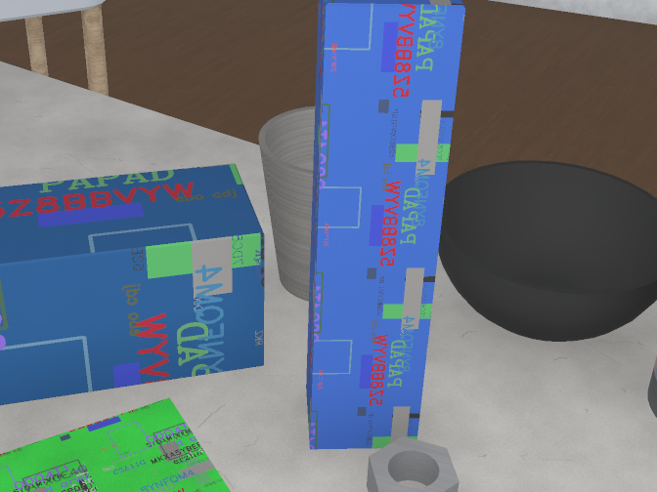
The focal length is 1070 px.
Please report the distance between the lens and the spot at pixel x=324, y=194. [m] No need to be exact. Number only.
0.38
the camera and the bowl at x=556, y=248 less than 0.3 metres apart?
No.
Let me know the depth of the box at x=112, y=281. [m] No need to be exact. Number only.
0.44
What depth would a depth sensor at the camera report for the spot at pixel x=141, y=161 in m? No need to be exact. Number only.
0.65
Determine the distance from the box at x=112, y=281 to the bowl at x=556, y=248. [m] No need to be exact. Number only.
0.24
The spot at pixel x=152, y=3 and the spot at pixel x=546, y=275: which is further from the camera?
spot at pixel x=152, y=3
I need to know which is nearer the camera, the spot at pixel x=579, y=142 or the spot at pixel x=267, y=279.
spot at pixel x=267, y=279
